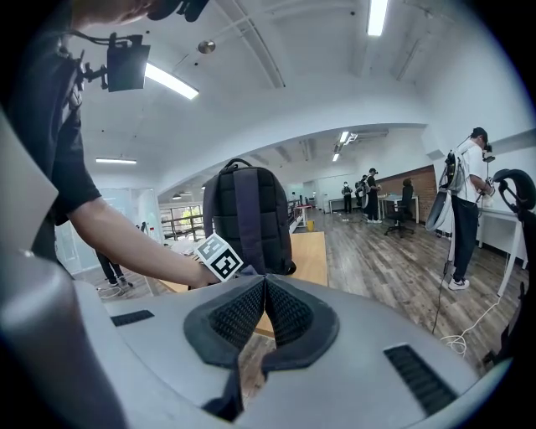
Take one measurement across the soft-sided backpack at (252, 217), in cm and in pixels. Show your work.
True size ≈ 30.4 cm
Edges: (203, 223), (286, 213)
Apparent size = sqrt((286 - 203)^2 + (223 - 213)^2) = 84 px
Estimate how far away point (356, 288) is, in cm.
112.1
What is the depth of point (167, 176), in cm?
379.6
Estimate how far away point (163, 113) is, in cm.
212.8
